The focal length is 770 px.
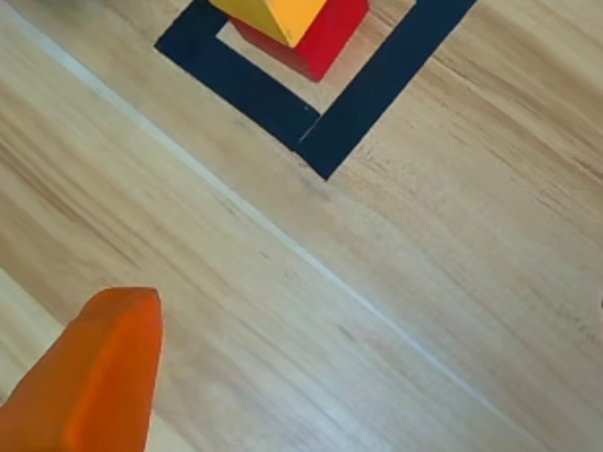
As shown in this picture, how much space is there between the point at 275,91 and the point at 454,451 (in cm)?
16.6

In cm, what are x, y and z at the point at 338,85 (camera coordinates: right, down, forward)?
(1.6, -5.9, 32.8)

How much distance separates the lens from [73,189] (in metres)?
0.347

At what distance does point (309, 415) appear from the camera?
12.01 inches

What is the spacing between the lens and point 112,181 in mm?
343

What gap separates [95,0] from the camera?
0.362 m

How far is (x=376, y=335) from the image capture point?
11.99 inches

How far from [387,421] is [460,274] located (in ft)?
0.212

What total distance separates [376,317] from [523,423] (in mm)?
70

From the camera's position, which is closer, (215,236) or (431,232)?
(431,232)

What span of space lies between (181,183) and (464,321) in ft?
0.436

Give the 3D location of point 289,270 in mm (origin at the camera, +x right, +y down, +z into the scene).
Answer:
(-5, 18, 318)

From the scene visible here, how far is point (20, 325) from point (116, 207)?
0.218 ft

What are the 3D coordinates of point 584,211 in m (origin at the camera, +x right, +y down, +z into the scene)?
(0.111, -0.006, 0.295)

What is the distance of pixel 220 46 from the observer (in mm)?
343

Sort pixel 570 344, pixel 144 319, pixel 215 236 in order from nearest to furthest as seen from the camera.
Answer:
pixel 144 319
pixel 570 344
pixel 215 236

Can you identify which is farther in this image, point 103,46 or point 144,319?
point 103,46

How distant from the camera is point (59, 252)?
343 mm

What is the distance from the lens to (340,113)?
0.325 m

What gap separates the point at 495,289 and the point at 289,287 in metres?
0.083

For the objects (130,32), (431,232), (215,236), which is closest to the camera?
(431,232)

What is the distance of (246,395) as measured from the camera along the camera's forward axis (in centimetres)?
31.2

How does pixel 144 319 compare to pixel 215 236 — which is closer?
pixel 144 319
